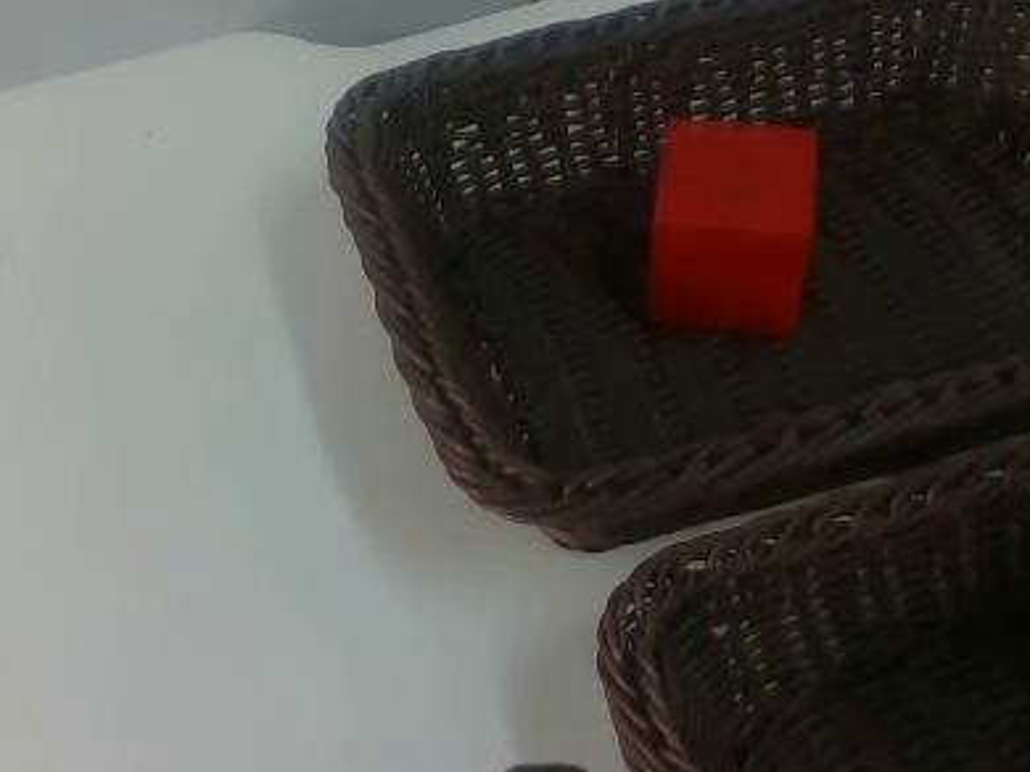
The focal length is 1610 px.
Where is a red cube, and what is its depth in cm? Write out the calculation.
Position in the image: (738, 183)
Endpoints: (726, 330), (740, 124)
Span in the image = sqrt((740 - 726)^2 + (330 - 124)^2) = 206 px
Real span ≈ 6.7 cm
Distance from the camera = focal length * real span / span in the image = 1610 * 6.7 / 206 = 52.4 cm
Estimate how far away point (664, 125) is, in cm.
58.3
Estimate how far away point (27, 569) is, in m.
0.520
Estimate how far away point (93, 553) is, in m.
0.523
